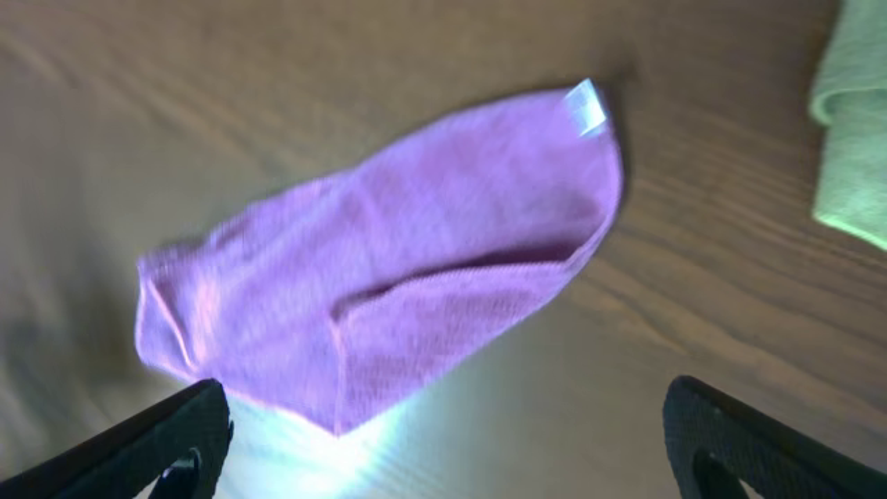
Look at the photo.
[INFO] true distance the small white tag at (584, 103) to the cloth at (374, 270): 0.162 m
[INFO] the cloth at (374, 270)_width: 0.146 m
